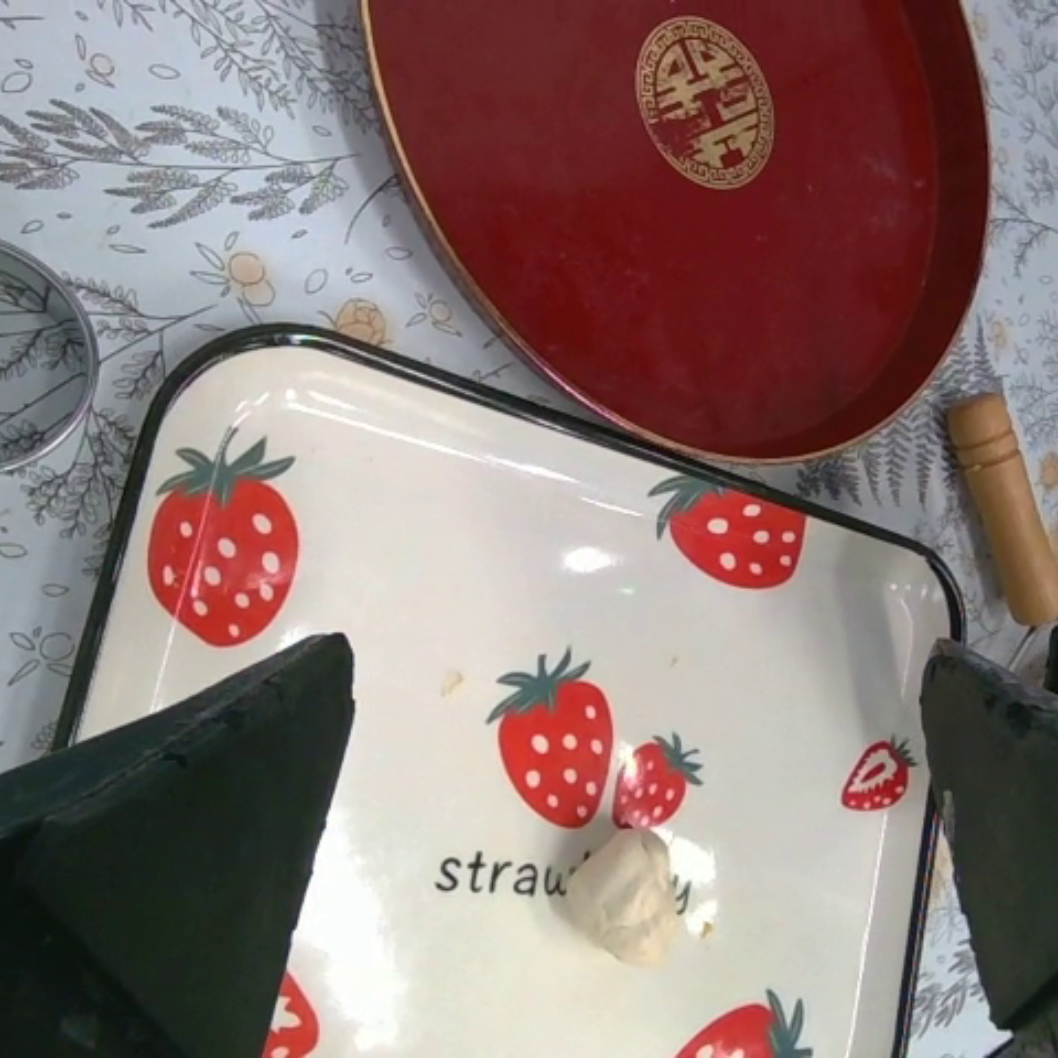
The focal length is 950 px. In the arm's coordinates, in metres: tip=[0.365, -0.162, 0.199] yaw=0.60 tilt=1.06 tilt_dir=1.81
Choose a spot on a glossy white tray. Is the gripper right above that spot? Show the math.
Glossy white tray: pixel (483, 538)
Spot straight below the gripper: (323, 634)
Gap right in the picture ≈ 0.053 m
Gap up in the picture ≈ 0.033 m
Picture right, in the arm's axes = (cos(yaw), sin(yaw)) = (cos(0.60), sin(0.60)) = (0.825, 0.565)
Picture up, in the arm's axes = (-sin(yaw), cos(yaw)) = (-0.565, 0.825)
Move = gap right × picture right + gap up × picture up = 0.053 × (0.825, 0.565) + 0.033 × (-0.565, 0.825) = (0.025, 0.057) m
New position = tip + move = (0.365, -0.162) + (0.025, 0.057) = (0.390, -0.105) m
Length of the move = √(0.025² + 0.057²) = 0.062 m
Lined up (within 0.02 m)? 0.062 ≥ 0.02, so no
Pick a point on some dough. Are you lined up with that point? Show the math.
Dough: pixel (620, 898)
Spot straight below the gripper: (323, 634)
Gap right in the picture ≈ 0.102 m
Gap up in the picture ≈ -0.094 m
Picture right, in the arm's axes = (cos(yaw), sin(yaw)) = (cos(0.60), sin(0.60)) = (0.825, 0.565)
Picture up, in the arm's axes = (-sin(yaw), cos(yaw)) = (-0.565, 0.825)
Move = gap right × picture right + gap up × picture up = 0.102 × (0.825, 0.565) + (-0.094) × (-0.565, 0.825) = (0.137, -0.020) m
New position = tip + move = (0.365, -0.162) + (0.137, -0.020) = (0.502, -0.182) m
Length of the move = √(0.137² + (-0.020)²) = 0.138 m
Lined up (within 0.02 m)? 0.138 ≥ 0.02, so no
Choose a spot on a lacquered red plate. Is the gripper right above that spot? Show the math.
Lacquered red plate: pixel (693, 166)
Spot straight below the gripper: (323, 634)
Gap right in the picture ≈ 0.138 m
Gap up in the picture ≈ 0.189 m
Picture right, in the arm's axes = (cos(yaw), sin(yaw)) = (cos(0.60), sin(0.60)) = (0.825, 0.565)
Picture up, in the arm's axes = (-sin(yaw), cos(yaw)) = (-0.565, 0.825)
Move = gap right × picture right + gap up × picture up = 0.138 × (0.825, 0.565) + 0.189 × (-0.565, 0.825) = (0.007, 0.234) m
New position = tip + move = (0.365, -0.162) + (0.007, 0.234) = (0.372, 0.072) m
Length of the move = √(0.007² + 0.234²) = 0.234 m
Lined up (within 0.02 m)? 0.234 ≥ 0.02, so no
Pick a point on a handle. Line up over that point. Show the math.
Handle: pixel (984, 439)
Spot straight below the gripper: (323, 634)
Gap right in the picture ≈ 0.296 m
Gap up in the picture ≈ 0.091 m
Picture right, in the arm's axes = (cos(yaw), sin(yaw)) = (cos(0.60), sin(0.60)) = (0.825, 0.565)
Picture up, in the arm's axes = (-sin(yaw), cos(yaw)) = (-0.565, 0.825)
Move = gap right × picture right + gap up × picture up = 0.296 × (0.825, 0.565) + 0.091 × (-0.565, 0.825) = (0.193, 0.242) m
New position = tip + move = (0.365, -0.162) + (0.193, 0.242) = (0.558, 0.080) m
Length of the move = √(0.193² + 0.242²) = 0.310 m
Lined up before the move (within 0.02 m)? 0.310 ≥ 0.02, so no
